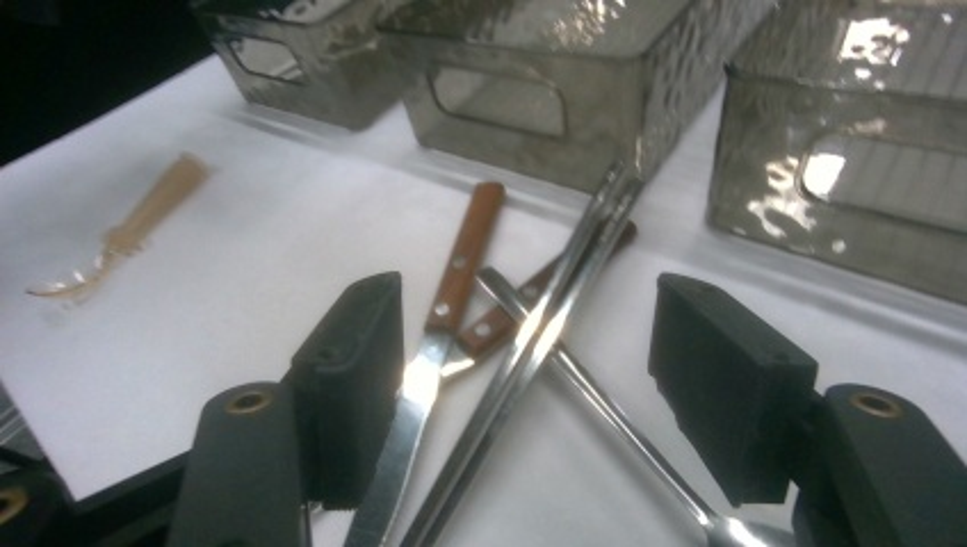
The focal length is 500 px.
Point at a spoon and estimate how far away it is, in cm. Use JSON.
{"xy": [185, 174], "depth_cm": 33.3}
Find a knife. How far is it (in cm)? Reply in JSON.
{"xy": [375, 518], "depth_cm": 16.2}
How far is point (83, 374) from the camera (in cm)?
24.2
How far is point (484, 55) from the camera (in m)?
0.231
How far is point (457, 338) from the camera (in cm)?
20.4
